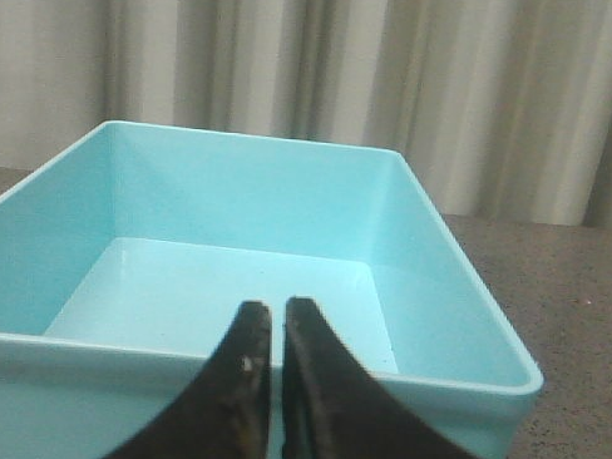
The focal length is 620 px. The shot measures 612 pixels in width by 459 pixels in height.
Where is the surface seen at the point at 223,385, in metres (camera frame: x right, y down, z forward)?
(-0.011, 0.020, 0.080)

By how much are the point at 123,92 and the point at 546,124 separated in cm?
46.0

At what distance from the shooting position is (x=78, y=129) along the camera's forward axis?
2.114ft

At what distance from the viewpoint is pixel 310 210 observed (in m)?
0.52

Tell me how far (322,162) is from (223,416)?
1.445 ft

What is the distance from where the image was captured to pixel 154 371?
212 millimetres

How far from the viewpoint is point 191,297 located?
44.6cm

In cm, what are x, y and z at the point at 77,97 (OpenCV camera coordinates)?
(-23.9, -13.8, 63.1)

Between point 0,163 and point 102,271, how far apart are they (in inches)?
11.15

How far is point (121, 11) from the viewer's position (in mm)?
628

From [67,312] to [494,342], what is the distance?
27.5 cm

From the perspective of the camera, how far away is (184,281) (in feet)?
1.54

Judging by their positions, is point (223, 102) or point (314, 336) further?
point (223, 102)

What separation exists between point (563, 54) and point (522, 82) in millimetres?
48

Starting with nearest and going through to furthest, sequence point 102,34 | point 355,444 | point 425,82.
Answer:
point 355,444
point 102,34
point 425,82

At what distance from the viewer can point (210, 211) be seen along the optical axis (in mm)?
518

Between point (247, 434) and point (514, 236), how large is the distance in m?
0.65

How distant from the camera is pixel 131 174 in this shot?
504 millimetres

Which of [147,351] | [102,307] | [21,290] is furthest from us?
[102,307]

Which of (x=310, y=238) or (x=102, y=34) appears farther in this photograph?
(x=102, y=34)

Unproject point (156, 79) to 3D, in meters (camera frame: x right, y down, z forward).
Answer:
(-0.156, -0.156, 0.630)

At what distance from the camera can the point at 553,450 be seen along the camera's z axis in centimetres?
35.9

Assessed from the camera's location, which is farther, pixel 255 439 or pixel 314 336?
pixel 314 336
